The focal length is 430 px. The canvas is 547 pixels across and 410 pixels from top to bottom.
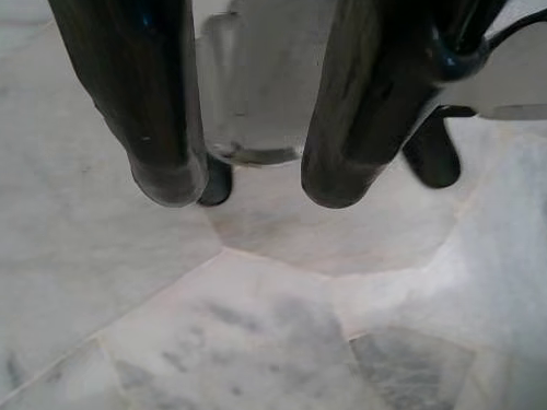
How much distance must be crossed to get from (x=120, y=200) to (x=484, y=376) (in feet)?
1.900

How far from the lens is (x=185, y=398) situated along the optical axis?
0.585 meters

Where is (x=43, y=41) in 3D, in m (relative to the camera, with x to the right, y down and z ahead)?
(-0.321, -0.229, 0.591)

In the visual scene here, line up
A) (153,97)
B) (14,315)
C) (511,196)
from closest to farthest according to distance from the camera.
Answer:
(153,97)
(14,315)
(511,196)

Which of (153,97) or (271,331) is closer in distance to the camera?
(153,97)

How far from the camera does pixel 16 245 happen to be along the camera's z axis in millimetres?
573

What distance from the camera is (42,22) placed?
0.591 metres

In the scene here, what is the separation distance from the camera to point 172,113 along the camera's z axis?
0.065m

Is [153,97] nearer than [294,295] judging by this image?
Yes

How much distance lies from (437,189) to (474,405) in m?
0.317

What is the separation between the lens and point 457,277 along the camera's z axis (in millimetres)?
637

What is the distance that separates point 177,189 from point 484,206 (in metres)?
0.649

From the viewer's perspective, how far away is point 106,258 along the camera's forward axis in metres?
0.585

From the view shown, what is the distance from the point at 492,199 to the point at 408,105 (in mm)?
658

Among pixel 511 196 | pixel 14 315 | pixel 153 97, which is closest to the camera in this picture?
pixel 153 97

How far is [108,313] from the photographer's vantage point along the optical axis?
1.906 ft

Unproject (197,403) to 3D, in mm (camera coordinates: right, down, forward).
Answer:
(-106, 278, 587)

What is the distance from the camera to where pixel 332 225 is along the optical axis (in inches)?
24.42

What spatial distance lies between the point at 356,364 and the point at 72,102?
54.4 centimetres

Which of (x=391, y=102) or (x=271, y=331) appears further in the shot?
(x=271, y=331)

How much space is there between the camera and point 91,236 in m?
0.584

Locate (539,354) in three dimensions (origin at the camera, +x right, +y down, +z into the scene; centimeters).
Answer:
(39.2, 22.1, 64.5)
